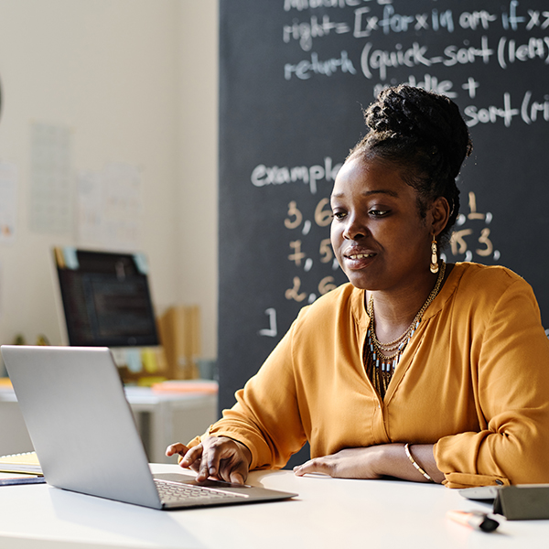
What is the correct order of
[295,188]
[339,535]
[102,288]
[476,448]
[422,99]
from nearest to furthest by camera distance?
[339,535], [476,448], [422,99], [295,188], [102,288]

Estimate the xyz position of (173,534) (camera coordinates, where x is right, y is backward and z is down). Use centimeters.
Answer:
(-11, -84, 29)

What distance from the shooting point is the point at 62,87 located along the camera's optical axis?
331 centimetres

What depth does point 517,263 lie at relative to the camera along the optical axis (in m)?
1.97

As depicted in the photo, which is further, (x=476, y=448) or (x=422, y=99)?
(x=422, y=99)

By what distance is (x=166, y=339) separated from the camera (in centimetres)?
354

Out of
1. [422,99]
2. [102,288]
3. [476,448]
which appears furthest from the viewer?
[102,288]

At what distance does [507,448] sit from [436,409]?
0.20 meters

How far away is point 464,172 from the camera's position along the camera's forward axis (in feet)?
6.63

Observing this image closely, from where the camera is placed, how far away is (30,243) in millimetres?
3139

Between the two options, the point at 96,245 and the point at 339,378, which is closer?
the point at 339,378

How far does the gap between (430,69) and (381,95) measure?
23.5 inches

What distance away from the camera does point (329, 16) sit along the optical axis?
2211mm

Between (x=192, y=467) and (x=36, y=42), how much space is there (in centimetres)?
245

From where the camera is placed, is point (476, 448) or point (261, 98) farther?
point (261, 98)

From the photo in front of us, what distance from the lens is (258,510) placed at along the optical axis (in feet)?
3.20

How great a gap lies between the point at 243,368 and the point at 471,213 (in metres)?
0.81

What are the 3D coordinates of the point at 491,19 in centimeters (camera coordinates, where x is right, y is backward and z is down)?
(58, -201, -68)

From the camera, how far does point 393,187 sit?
1.45 m

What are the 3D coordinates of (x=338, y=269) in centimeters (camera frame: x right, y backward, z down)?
(18, -220, -1)

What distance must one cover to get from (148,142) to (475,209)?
84.0 inches

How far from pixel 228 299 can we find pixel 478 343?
3.59 feet

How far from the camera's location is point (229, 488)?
44.8 inches
